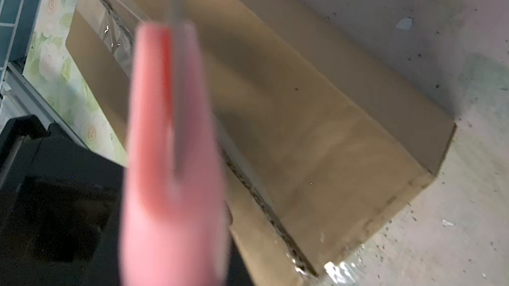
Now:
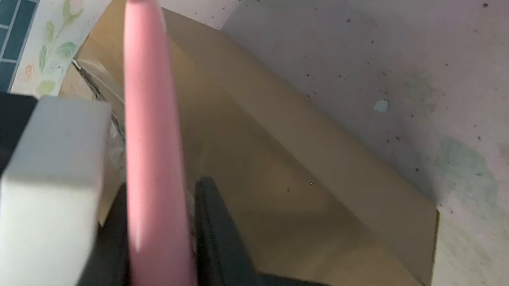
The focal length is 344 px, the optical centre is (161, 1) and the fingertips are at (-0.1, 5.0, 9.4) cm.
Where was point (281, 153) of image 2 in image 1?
[290, 54]
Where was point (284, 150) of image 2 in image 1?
[293, 51]
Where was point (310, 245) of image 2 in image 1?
[315, 138]
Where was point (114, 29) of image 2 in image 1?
out of view
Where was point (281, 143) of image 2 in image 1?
[289, 45]
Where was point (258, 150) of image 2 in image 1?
[266, 53]
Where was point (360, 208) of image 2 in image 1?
[368, 105]
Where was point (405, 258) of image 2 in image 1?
[412, 148]
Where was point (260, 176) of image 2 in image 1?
[268, 77]
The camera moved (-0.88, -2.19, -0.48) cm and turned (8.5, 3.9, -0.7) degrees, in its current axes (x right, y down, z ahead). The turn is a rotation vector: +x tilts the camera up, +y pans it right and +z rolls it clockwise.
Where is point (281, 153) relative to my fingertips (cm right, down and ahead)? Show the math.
In image 1: (290, 54)
Lens distortion: small, but non-square pixels can throw off triangulation
Depth by eye ≈ 17.5 cm
Right of the camera ≈ 6.1 cm
Down from the camera ≈ 7.2 cm
Offset = (right, down, depth) − fingertips = (6.1, 7.2, 17.5) − (-0.1, 5.0, 9.4) = (6.2, 2.2, 8.1) cm
Is that point where the fingertips would close? no
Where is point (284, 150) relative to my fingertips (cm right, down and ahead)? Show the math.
In image 1: (293, 51)
Lens distortion: small, but non-square pixels can throw off triangulation
Depth by eye ≈ 17.4 cm
Right of the camera ≈ 6.2 cm
Down from the camera ≈ 7.1 cm
Offset = (right, down, depth) − fingertips = (6.2, 7.1, 17.4) − (-0.1, 5.0, 9.4) = (6.3, 2.1, 8.0) cm
Is that point where the fingertips would close? no
